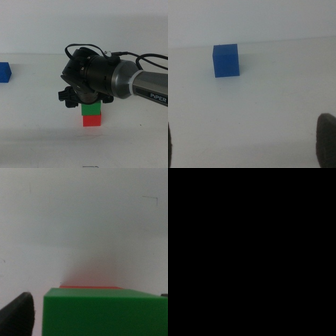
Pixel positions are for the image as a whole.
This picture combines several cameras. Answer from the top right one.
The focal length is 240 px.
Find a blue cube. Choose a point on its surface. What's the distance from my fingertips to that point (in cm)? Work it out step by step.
Where the fingertips would meet: at (245, 135), depth ≈ 11.9 cm
Blue cube: at (226, 60), depth ≈ 47.1 cm
Forward = object depth - fingertip depth = 47.1 - 11.9 = 35.2 cm
Right of the fingertips ≈ -2.6 cm
Down from the fingertips ≈ -5.5 cm
Total distance = √(forward² + right² + down²) = √(35.2² + (-2.6)² + (-5.5)²) = 35.7 cm
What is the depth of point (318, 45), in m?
0.598
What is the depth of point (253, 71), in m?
0.509
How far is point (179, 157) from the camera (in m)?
0.319
